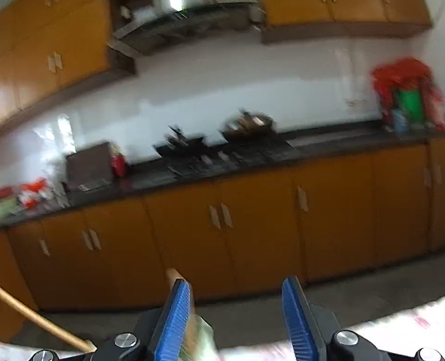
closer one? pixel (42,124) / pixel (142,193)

pixel (142,193)

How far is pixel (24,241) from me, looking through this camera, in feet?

5.2

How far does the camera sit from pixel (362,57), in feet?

5.7

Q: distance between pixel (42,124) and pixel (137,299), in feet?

5.4

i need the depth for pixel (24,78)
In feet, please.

5.2

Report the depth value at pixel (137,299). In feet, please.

5.1

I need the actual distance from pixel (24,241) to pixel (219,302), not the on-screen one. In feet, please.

4.5

